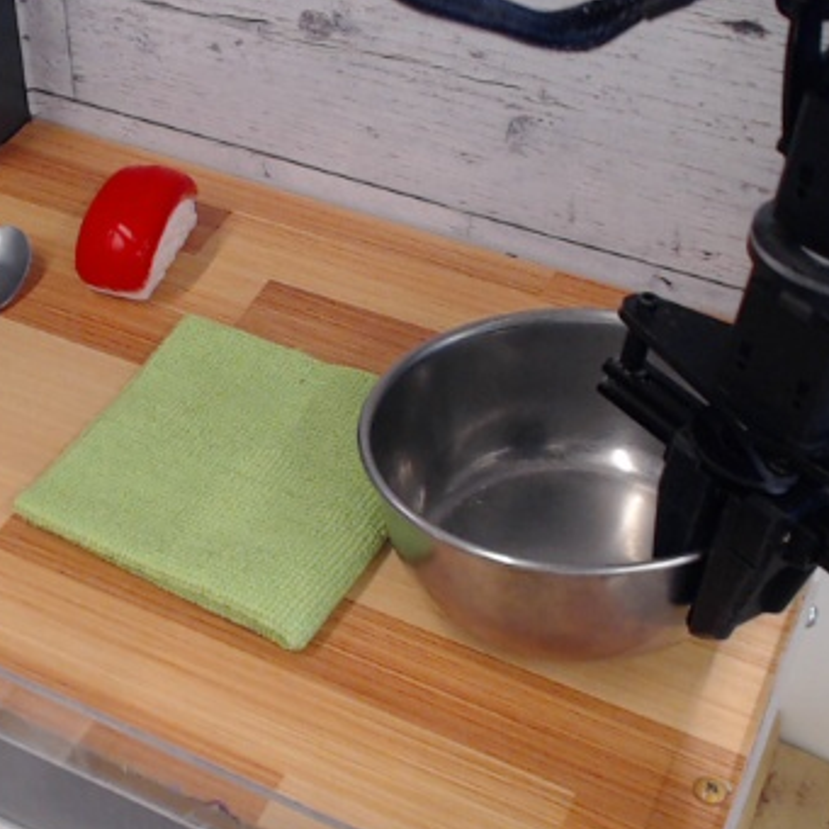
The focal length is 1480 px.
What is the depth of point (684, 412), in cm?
36.5
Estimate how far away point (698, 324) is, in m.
0.363
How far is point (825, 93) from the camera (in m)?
0.289
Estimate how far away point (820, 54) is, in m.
0.299
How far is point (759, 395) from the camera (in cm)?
33.0
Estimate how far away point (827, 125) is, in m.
0.291
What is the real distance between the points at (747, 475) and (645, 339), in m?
0.044
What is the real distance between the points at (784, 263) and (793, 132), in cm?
3.0
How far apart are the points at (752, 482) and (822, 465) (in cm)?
2.7
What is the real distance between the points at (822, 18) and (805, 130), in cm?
2.2
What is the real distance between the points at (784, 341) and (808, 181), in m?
0.037
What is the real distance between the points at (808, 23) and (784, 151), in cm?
3.3
